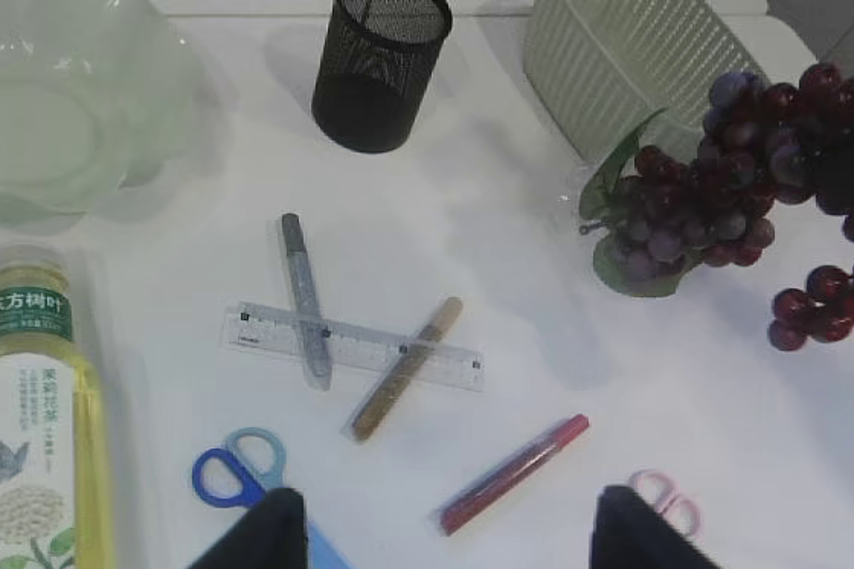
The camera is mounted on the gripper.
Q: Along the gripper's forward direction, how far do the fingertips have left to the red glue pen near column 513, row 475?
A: 0.301 m.
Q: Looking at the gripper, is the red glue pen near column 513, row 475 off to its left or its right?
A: Right.
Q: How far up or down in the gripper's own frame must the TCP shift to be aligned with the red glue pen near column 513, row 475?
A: Down: 0.171 m.
